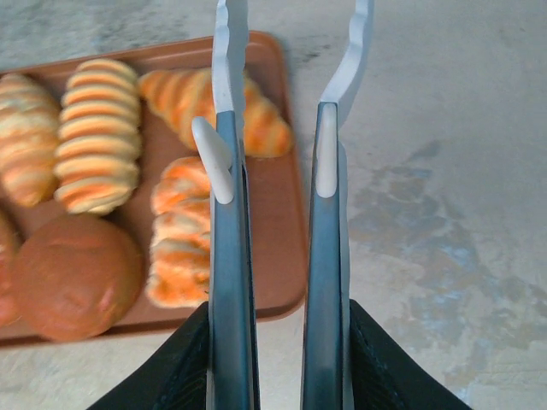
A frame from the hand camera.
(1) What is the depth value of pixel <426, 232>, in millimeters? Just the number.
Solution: 267
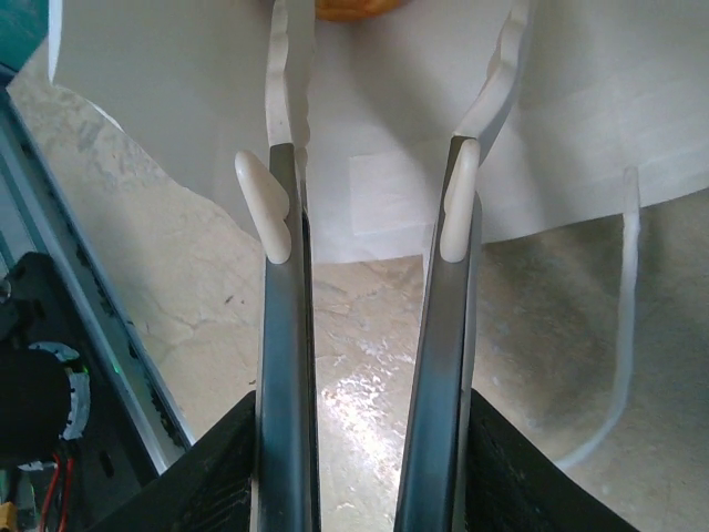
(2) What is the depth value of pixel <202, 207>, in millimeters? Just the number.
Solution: 247
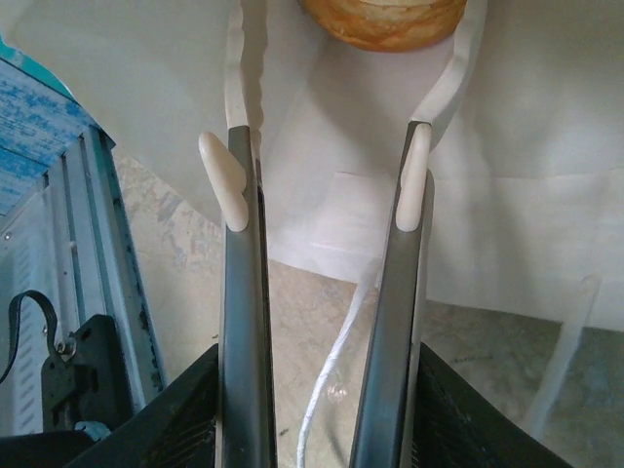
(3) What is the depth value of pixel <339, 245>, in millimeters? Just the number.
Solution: 191
